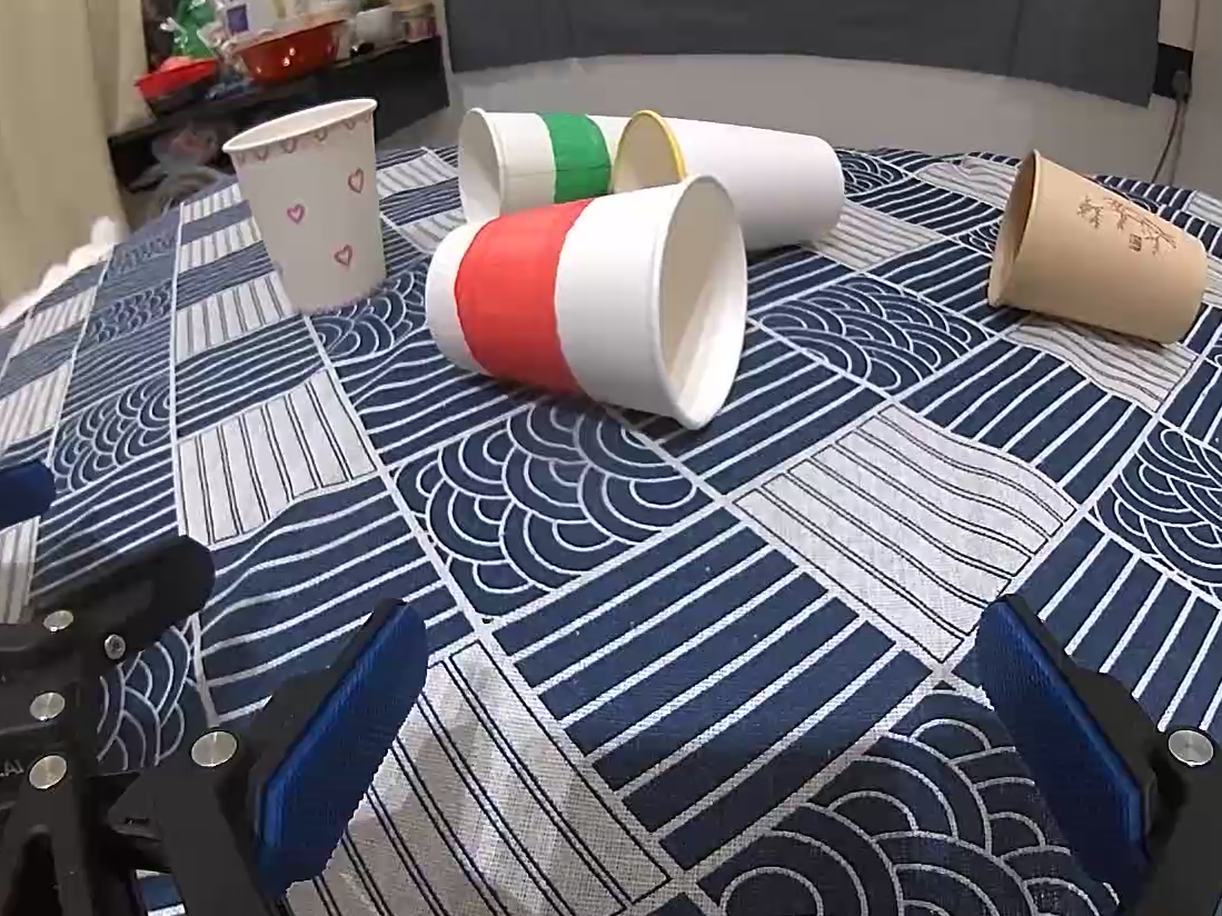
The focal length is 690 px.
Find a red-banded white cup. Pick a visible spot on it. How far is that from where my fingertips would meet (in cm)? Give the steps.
Where the fingertips would meet: pixel (696, 600), depth: about 12.9 cm
Red-banded white cup: pixel (617, 297), depth: about 17.6 cm
Forward = object depth - fingertip depth = 17.6 - 12.9 = 4.7 cm
Right of the fingertips: about -2.0 cm
Down from the fingertips: about -6.6 cm
Total distance = sqrt(forward^2 + right^2 + down^2) = sqrt(4.7^2 + (-2.0)^2 + (-6.6)^2) = 8.3 cm
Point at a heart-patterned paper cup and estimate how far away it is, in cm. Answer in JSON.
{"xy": [302, 167], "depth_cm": 24.2}
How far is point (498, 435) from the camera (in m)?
0.212
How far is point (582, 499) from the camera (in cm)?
18.8
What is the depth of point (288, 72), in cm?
76.3
